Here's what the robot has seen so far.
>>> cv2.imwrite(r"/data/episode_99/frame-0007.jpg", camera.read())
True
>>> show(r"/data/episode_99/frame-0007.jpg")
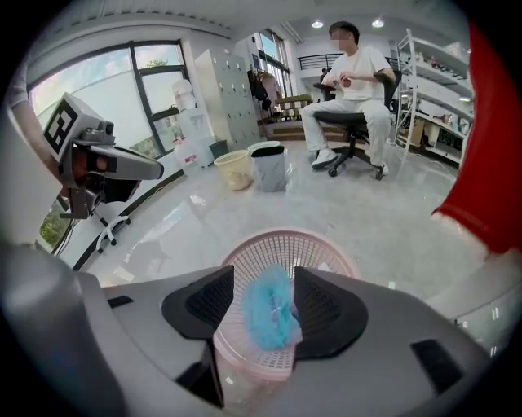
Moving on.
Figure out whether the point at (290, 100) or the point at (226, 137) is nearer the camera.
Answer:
Comparing how far the point at (226, 137) and the point at (290, 100) are from the camera, the nearer is the point at (226, 137).
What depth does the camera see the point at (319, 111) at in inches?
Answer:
The distance between the lens and the point at (319, 111) is 31.9 inches.
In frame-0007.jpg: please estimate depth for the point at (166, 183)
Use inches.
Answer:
The estimated depth of the point at (166, 183) from the camera is 61.2 inches.
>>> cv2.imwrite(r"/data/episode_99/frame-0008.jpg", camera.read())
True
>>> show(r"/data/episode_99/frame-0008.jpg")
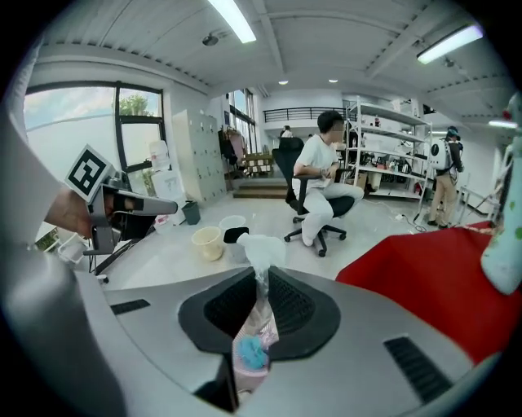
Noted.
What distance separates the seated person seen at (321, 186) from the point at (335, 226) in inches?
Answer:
A string stretched from the seated person seen at (321, 186) to the point at (335, 226) would measure 27.8 inches.
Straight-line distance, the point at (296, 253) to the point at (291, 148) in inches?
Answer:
The point at (291, 148) lies at a distance from the point at (296, 253) of about 43.4 inches.
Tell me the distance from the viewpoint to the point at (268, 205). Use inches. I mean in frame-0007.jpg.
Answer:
The point at (268, 205) appears at a camera distance of 29.8 inches.
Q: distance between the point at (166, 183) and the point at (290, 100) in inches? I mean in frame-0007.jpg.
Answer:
From the point at (166, 183) to the point at (290, 100) it is 123.2 inches.
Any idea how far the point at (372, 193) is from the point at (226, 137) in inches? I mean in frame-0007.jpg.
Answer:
A straight line from the point at (372, 193) to the point at (226, 137) would be 87.8 inches long.
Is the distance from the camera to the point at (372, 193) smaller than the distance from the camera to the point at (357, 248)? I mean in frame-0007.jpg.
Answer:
No.
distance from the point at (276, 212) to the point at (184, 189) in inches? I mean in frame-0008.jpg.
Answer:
A straight line from the point at (276, 212) to the point at (184, 189) would be 72.8 inches long.
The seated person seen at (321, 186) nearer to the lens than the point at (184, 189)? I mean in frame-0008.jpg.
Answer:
Yes.
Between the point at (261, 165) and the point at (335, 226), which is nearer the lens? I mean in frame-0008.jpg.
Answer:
In the comparison between the point at (335, 226) and the point at (261, 165), the closer to the camera is the point at (335, 226).
